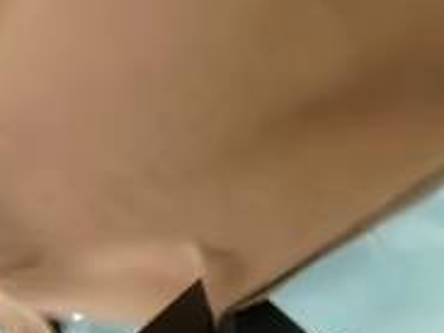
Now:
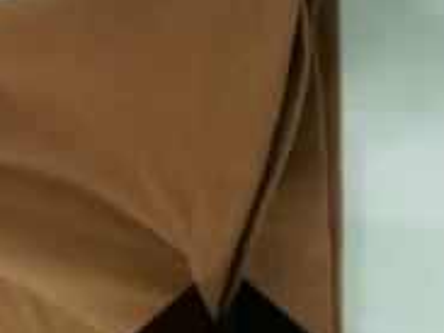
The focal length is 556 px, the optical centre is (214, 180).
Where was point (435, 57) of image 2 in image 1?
out of view
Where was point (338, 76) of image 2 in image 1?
out of view
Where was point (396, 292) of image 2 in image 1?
out of view
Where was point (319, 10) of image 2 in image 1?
out of view
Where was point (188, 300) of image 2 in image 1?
on the gripper
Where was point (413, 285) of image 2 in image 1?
out of view
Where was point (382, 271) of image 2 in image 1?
out of view
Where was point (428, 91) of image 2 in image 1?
out of view
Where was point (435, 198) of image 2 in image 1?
out of view
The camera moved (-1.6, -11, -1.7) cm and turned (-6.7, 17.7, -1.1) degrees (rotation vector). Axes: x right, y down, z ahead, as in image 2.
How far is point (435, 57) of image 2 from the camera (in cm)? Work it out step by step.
Same point in image 1: out of view, so can't triangulate
Depth ≈ 17.8 cm
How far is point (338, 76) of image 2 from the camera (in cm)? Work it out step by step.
Same point in image 1: out of view, so can't triangulate
Depth ≈ 19.5 cm
